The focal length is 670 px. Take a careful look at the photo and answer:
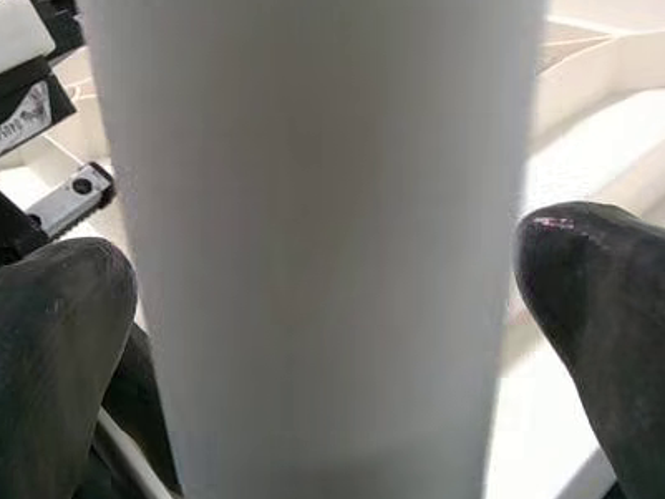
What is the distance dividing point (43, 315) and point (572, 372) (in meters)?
0.07

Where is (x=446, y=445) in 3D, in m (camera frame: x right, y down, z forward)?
(0.014, 0.023, 0.085)

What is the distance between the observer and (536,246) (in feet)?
0.31

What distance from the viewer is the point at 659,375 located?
0.07 meters

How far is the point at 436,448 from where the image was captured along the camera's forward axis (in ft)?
0.28

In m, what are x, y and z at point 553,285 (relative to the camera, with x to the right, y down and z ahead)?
(0.029, 0.004, 0.091)

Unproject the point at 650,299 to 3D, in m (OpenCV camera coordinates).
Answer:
(0.034, 0.005, 0.075)

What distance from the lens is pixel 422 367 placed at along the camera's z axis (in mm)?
74

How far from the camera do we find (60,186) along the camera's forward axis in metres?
0.18

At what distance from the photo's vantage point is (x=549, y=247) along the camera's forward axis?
9.2cm

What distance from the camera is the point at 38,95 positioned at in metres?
0.13

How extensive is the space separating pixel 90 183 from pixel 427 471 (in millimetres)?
140

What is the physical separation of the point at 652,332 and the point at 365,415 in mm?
31

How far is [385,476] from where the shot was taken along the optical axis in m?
0.08

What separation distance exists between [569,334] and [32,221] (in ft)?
0.44

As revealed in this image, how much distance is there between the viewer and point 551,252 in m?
0.09
